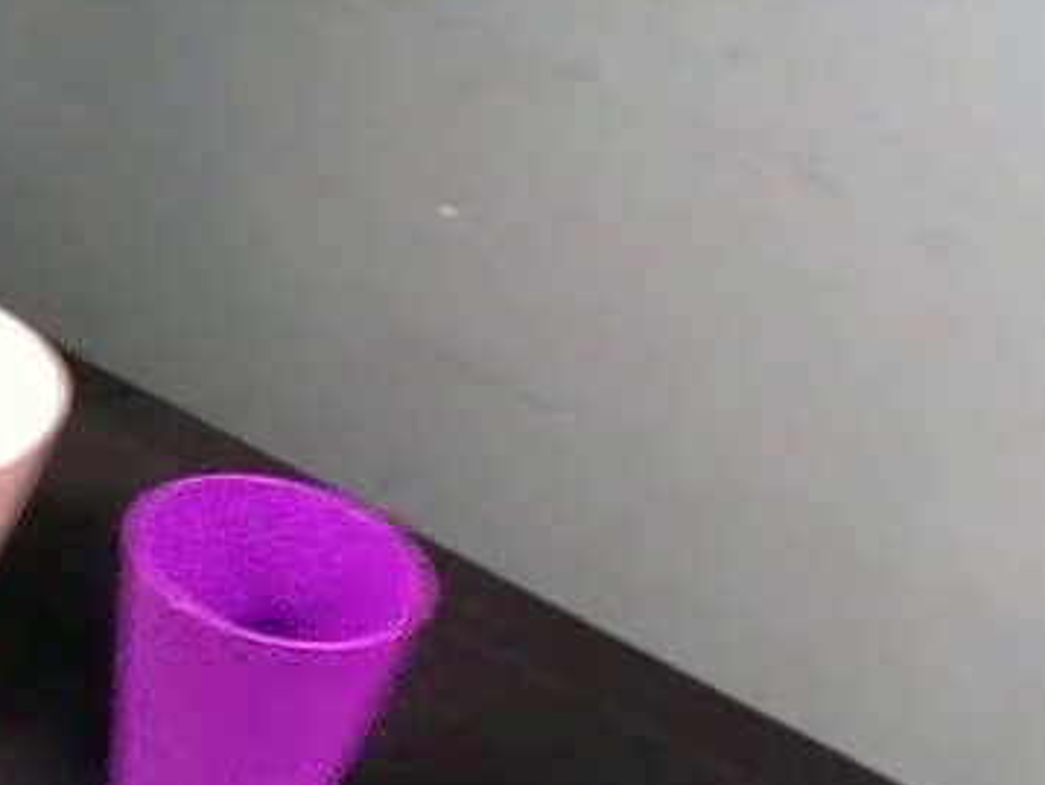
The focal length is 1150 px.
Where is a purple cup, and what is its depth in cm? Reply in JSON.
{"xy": [275, 605], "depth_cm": 28.0}
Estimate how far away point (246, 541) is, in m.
0.27
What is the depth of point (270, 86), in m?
0.73
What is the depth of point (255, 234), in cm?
77.3
